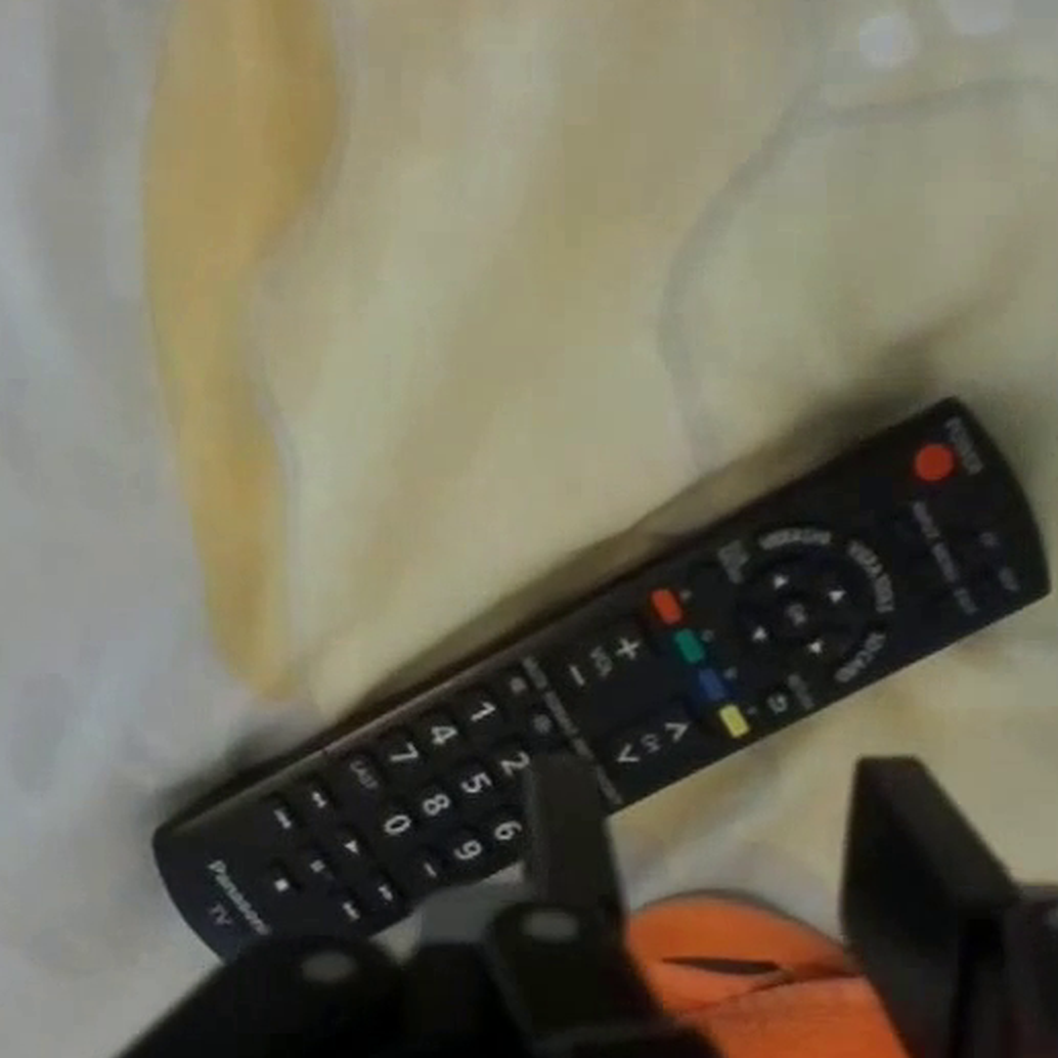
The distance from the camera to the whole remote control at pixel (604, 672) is 33.2 cm.
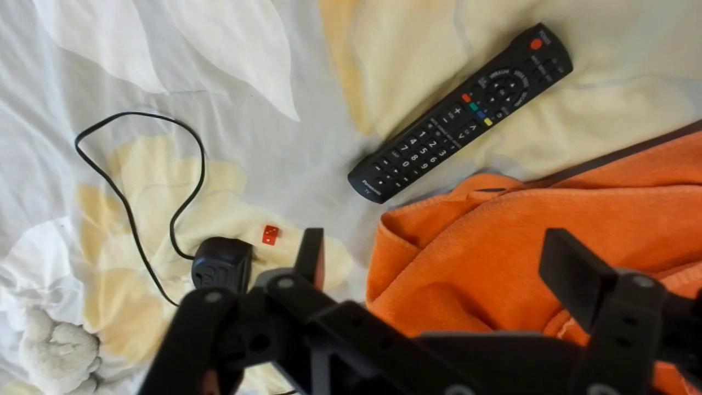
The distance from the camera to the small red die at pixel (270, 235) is 46.0 cm.
